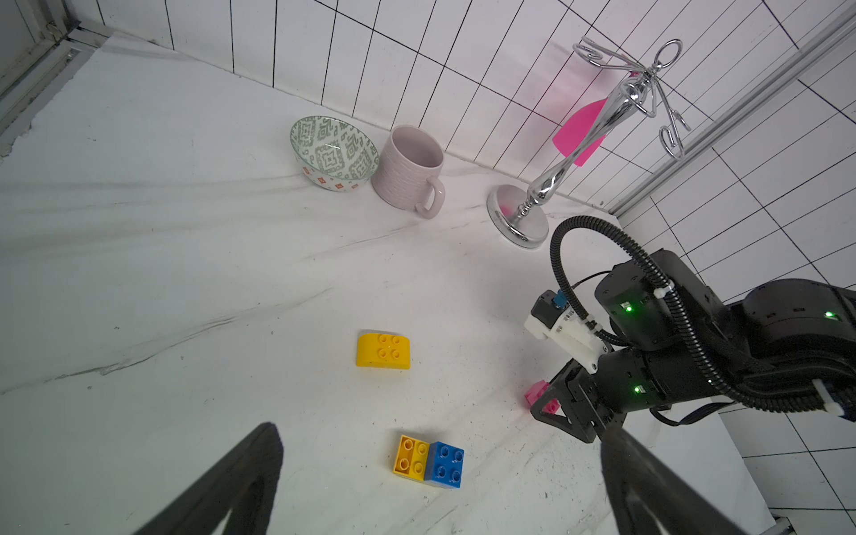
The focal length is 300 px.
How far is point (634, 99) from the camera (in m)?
0.438
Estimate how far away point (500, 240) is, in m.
0.574
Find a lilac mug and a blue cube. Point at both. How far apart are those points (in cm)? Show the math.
Lilac mug: at (405, 179), depth ≈ 44.4 cm
Blue cube: at (444, 465), depth ≈ 29.7 cm
Offset across the image ≈ 31.1 cm
Depth offset = 44.4 - 29.7 = 14.7 cm
Distance = √(offset across the image² + depth offset²) = √(31.1² + 14.7²) = 34.4 cm
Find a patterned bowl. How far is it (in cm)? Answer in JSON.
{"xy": [334, 151], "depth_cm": 44.4}
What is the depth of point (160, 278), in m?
0.286
